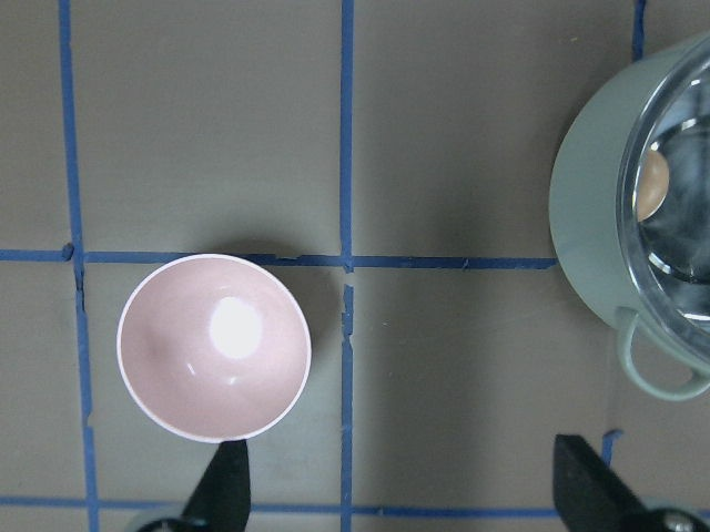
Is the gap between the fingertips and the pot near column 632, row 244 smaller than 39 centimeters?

yes

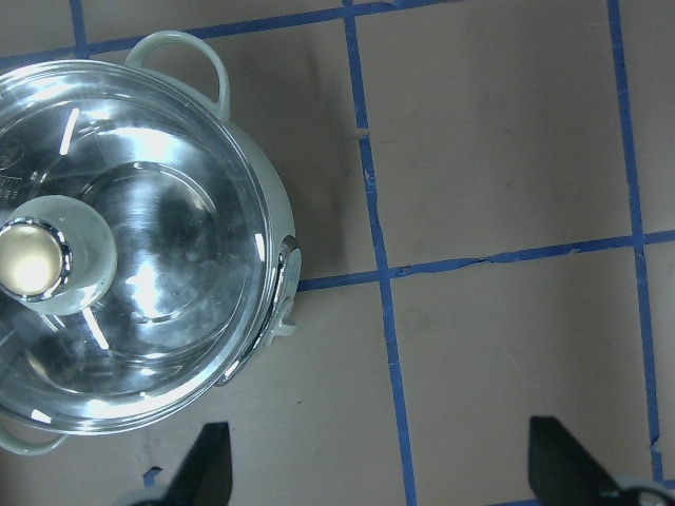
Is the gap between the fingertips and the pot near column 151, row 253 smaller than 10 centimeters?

no

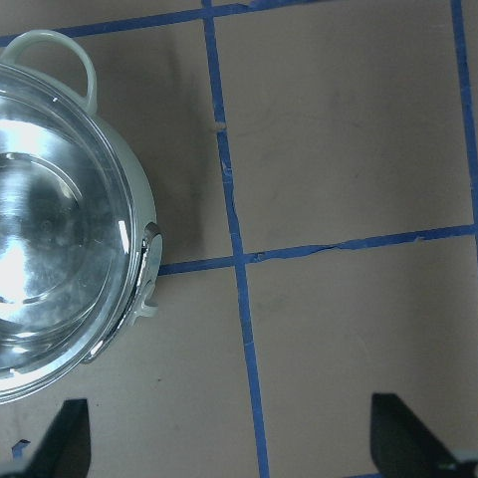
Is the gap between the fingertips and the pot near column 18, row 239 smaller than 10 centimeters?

no

